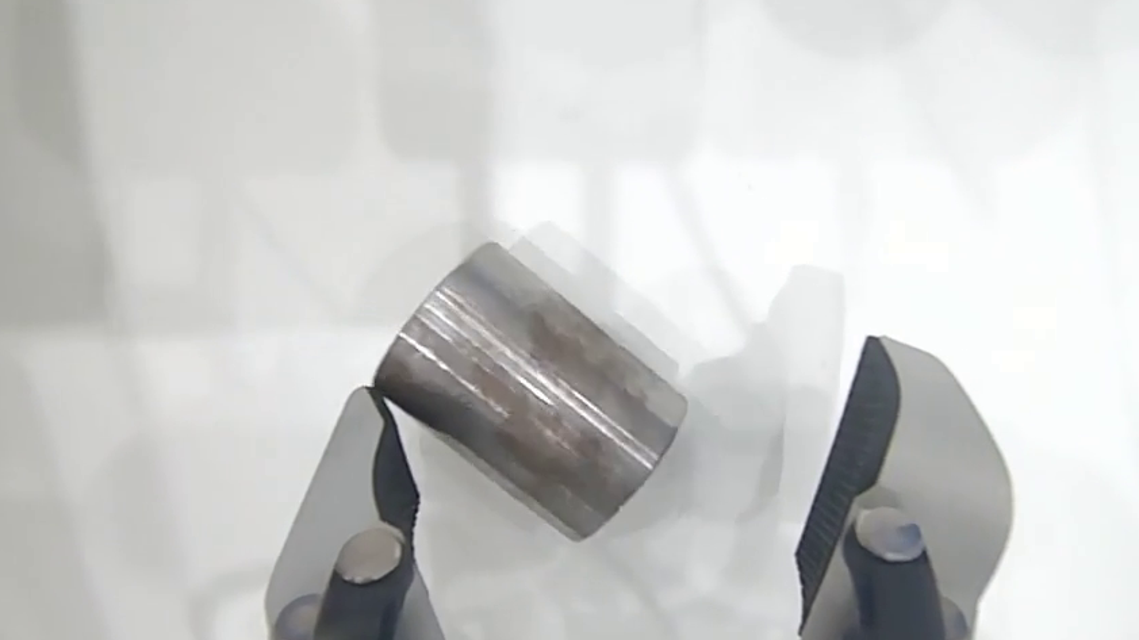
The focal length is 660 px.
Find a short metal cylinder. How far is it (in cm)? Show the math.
Pixel: (495, 363)
Opposite edges: (477, 462), (590, 320)
Size in pixels = sqrt((590 - 477)**2 + (462 - 320)**2) = 181 px
True size ~ 3.2 cm
Depth = focal length * true size / size in pixels = 660 * 3.2 / 181 = 11.7 cm
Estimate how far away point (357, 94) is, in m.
0.14
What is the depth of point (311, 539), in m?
0.09
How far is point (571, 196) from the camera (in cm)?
13.8
